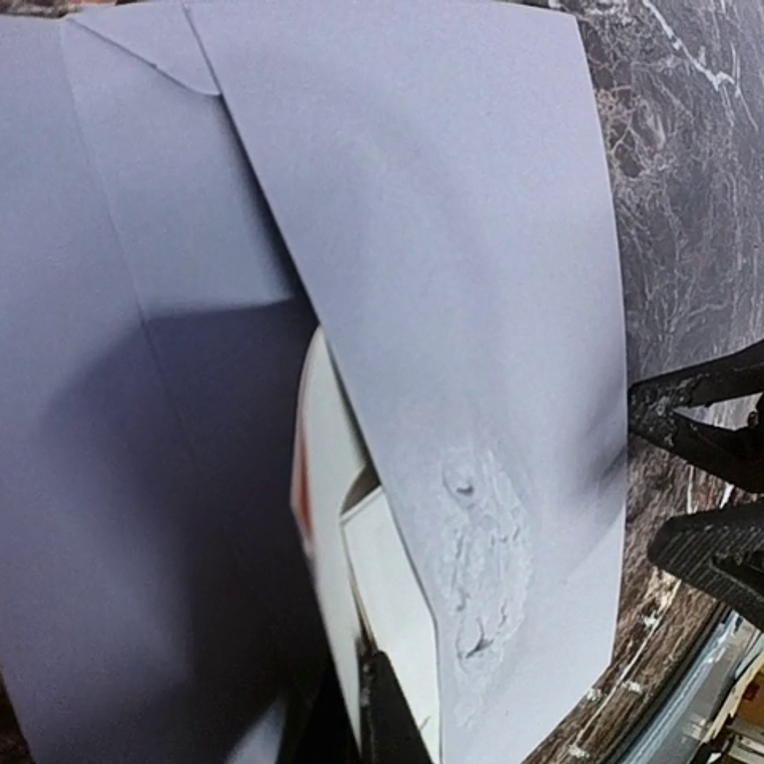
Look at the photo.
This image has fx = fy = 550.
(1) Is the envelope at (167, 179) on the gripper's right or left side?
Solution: left
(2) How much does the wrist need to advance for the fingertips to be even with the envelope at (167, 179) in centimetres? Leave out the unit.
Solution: 0.6
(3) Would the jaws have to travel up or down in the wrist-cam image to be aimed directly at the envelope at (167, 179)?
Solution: up
